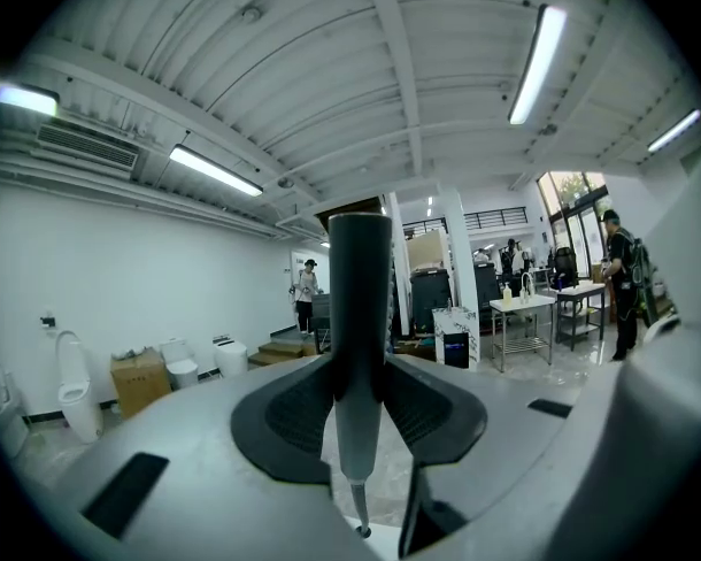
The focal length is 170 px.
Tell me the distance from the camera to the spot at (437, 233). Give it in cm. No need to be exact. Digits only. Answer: 341
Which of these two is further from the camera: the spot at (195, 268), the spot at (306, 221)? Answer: spot at (306, 221)
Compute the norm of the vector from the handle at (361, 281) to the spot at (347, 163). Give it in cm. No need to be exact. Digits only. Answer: 263
